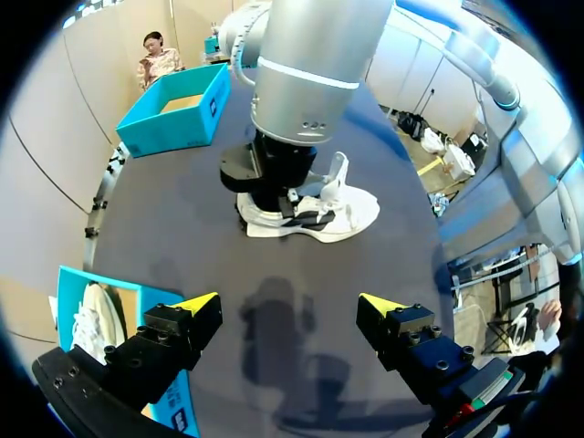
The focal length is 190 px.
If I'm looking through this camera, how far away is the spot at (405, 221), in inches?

~17.1 inches

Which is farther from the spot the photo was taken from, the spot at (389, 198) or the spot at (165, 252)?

the spot at (389, 198)

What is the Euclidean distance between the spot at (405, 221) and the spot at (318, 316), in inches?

~12.5 inches

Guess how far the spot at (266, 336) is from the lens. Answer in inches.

~12.1 inches

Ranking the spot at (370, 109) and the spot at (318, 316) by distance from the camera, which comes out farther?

the spot at (370, 109)

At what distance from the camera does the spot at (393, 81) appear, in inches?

~61.5 inches

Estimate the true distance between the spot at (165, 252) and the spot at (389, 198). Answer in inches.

~21.9 inches

